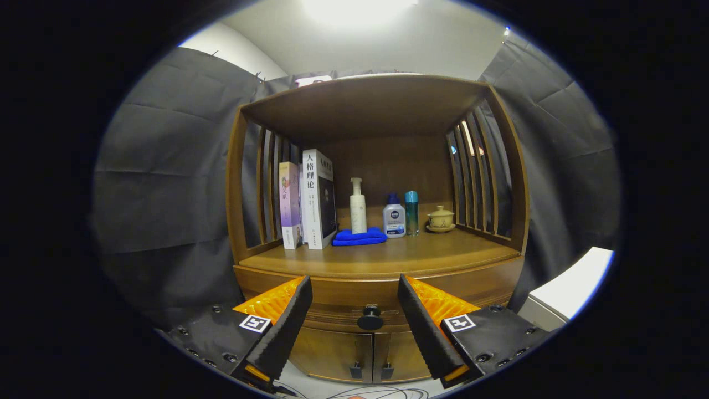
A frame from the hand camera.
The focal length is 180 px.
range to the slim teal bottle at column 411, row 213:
49 centimetres.
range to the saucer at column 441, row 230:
47 centimetres.
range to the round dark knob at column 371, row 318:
21 centimetres.
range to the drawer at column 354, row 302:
25 centimetres.
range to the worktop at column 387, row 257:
32 centimetres.
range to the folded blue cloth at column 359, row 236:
44 centimetres.
